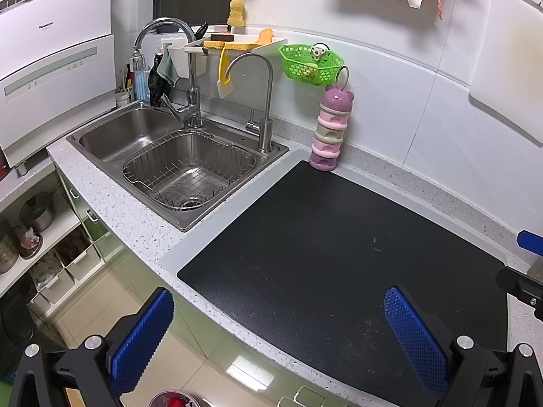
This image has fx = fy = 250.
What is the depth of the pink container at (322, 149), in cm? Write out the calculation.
Physical span ≈ 7.3 cm
Edges: (311, 147), (339, 151)
Apparent span = √((339 - 311)² + (151 - 147)²) = 28 px
Depth = focal length · physical span / apparent span = 250 · 7.3 / 28 = 65.2 cm
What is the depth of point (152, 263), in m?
0.400
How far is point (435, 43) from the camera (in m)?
0.381
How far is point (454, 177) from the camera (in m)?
0.536
